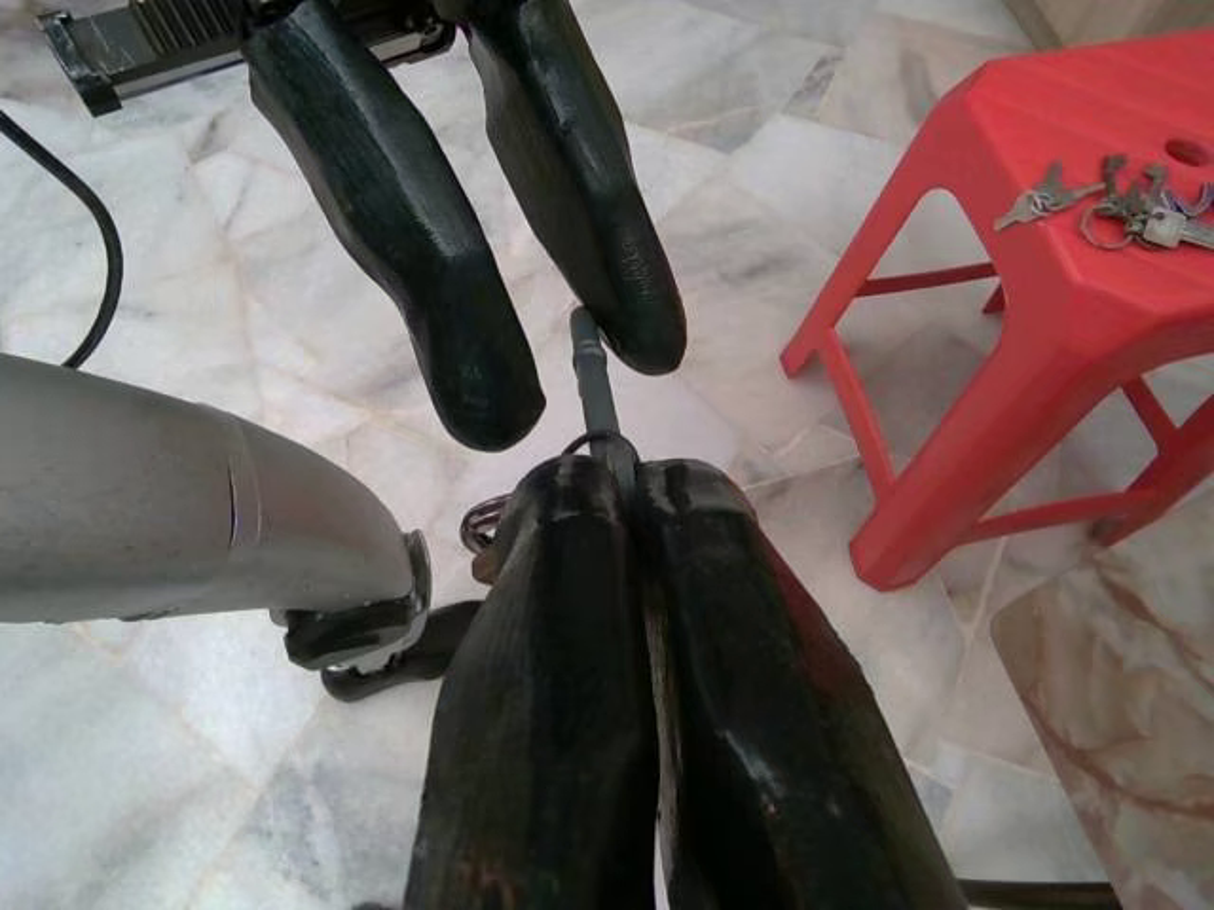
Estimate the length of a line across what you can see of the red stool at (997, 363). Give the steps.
Physical size: about 44.0 cm
Edge pixels: (997, 61), (997, 535)
Size in pixels = 535 - 61 = 474 px
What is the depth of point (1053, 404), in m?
0.58
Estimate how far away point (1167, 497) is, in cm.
78.9
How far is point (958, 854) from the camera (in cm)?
74.0
